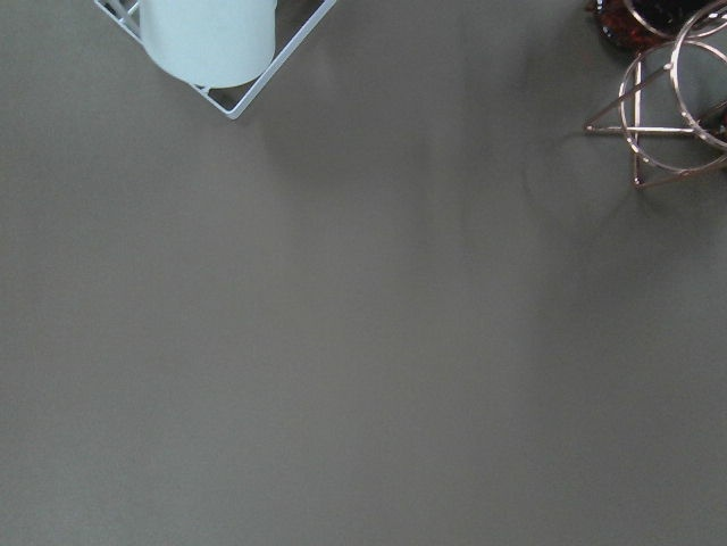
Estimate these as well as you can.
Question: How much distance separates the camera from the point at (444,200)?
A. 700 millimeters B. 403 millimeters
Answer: B

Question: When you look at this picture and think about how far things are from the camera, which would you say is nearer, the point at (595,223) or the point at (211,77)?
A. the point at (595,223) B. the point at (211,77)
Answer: B

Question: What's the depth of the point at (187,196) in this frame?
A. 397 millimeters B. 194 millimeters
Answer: A

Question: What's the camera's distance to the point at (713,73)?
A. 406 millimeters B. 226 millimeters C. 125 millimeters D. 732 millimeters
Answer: A

